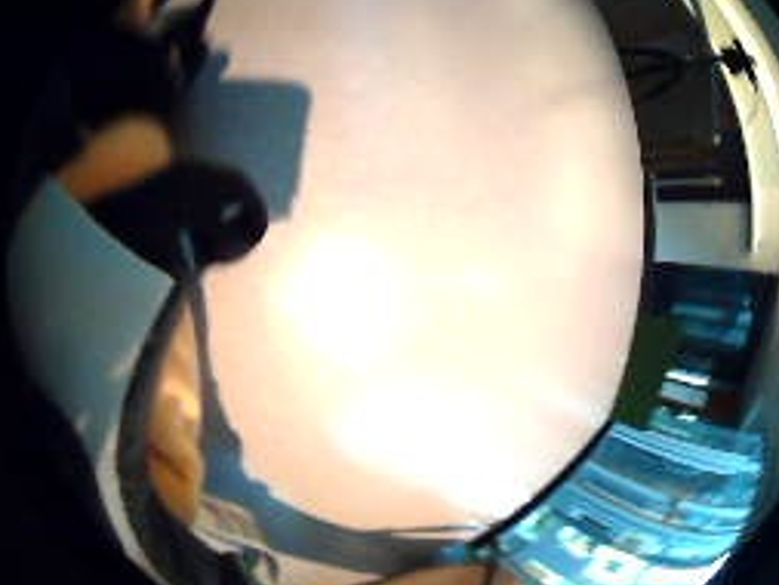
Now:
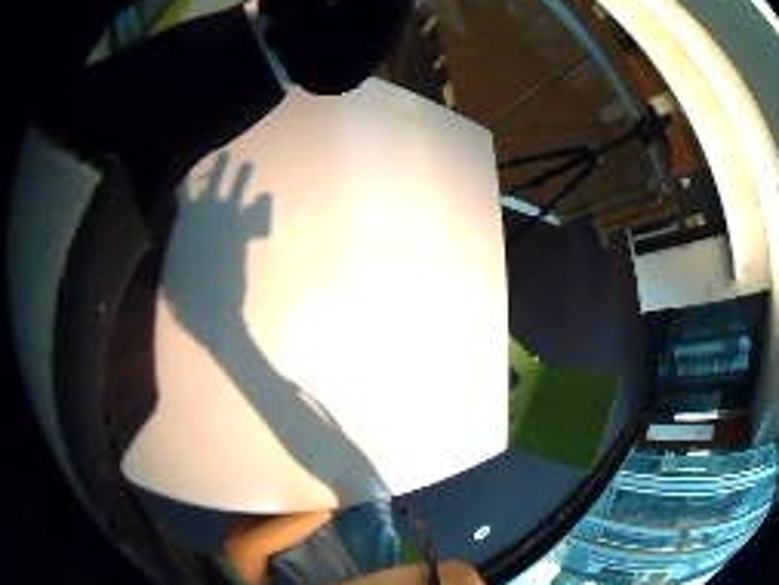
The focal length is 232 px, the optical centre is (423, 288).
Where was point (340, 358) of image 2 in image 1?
[508, 228]
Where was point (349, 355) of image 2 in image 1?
[531, 221]
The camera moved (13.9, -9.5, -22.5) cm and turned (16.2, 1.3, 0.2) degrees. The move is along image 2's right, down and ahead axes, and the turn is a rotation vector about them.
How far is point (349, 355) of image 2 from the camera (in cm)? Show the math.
Same point in image 1: (531, 221)
Lens distortion: too large to triangulate
Depth ≈ 30.6 cm
